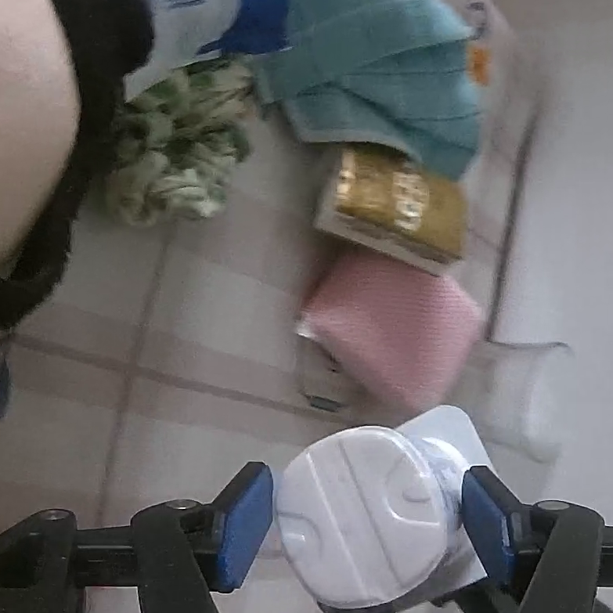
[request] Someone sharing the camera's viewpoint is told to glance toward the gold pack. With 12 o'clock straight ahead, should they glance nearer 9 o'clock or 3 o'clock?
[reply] 3 o'clock
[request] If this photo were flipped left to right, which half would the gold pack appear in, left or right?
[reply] left
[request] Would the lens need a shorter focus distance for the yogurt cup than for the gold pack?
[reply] yes
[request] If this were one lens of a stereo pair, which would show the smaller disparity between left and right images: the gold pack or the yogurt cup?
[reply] the gold pack
